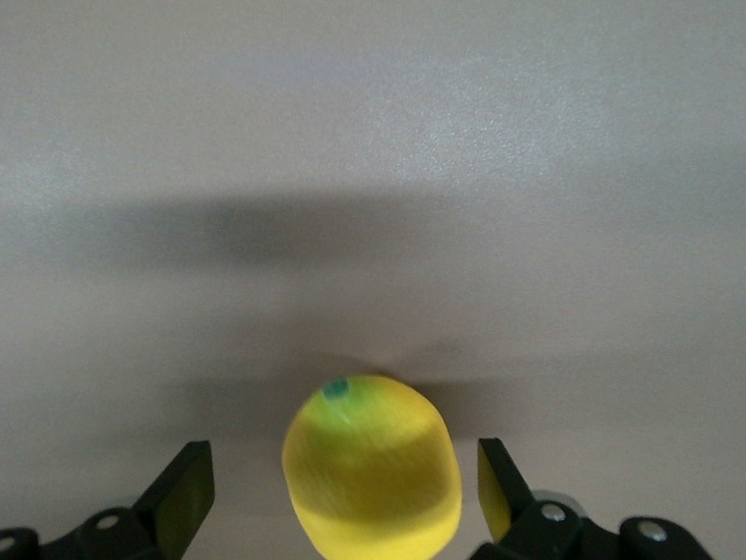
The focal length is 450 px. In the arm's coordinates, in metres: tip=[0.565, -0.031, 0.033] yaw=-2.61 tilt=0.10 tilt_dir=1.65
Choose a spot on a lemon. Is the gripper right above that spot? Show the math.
Lemon: pixel (368, 457)
Spot straight below the gripper: (346, 446)
Gap right in the picture ≈ 0.010 m
Gap up in the picture ≈ 0.008 m, after correcting for the viewing angle (in raw pixels, the point is below the landing spot)
Picture right, in the arm's axes = (cos(yaw), sin(yaw)) = (cos(-2.61), sin(-2.61)) = (-0.862, -0.507)
Picture up, in the arm's axes = (-sin(yaw), cos(yaw)) = (0.507, -0.862)
Move = gap right × picture right + gap up × picture up = 0.010 × (-0.862, -0.507) + 0.008 × (0.507, -0.862) = (-0.005, -0.012) m
New position = tip + move = (0.565, -0.031) + (-0.005, -0.012) = (0.560, -0.043) m
Distance to move = √((-0.005)² + (-0.012)²) = 0.013 m
Lined up (within 0.02 m)? 0.013 < 0.02, so yes
